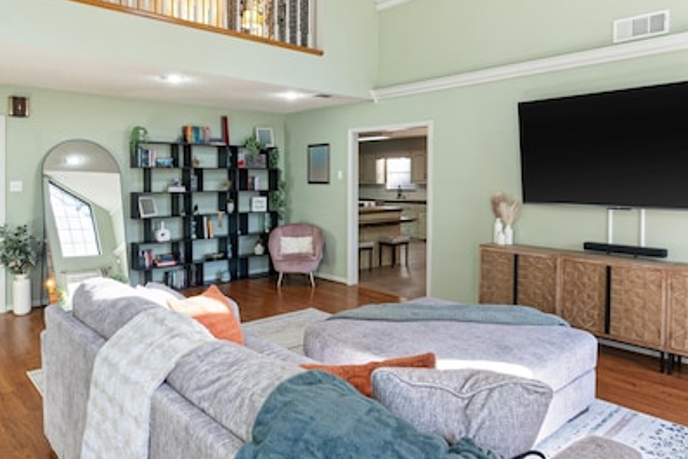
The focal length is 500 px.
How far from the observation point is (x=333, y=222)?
663cm

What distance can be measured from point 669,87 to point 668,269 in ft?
4.34

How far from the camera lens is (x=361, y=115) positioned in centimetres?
625

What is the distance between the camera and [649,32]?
12.9 feet

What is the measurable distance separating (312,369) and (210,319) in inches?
34.4

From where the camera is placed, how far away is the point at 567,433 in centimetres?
297

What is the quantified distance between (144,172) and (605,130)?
4915mm

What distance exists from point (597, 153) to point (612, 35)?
98 cm

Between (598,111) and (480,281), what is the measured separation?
1.79 meters

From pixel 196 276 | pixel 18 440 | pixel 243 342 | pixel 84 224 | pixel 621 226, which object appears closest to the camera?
pixel 243 342

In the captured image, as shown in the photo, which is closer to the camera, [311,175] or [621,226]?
[621,226]

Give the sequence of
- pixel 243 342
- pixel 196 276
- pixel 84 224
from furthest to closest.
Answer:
pixel 196 276 > pixel 84 224 > pixel 243 342

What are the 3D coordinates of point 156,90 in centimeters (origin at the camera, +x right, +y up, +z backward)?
(-208, 154, -533)

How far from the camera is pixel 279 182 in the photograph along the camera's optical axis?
7.15 metres

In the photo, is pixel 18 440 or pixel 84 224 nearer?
pixel 18 440

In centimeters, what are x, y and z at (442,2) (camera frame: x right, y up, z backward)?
(105, 244, -526)

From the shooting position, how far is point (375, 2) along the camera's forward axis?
5.90 m

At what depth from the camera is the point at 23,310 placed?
16.3ft

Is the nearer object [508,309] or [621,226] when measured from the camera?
[508,309]

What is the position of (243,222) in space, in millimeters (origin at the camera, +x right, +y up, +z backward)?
(-1415, 115, -6962)

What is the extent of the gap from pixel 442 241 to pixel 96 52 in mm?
3814

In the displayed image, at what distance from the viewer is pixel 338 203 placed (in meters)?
6.51

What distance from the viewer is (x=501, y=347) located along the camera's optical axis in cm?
287
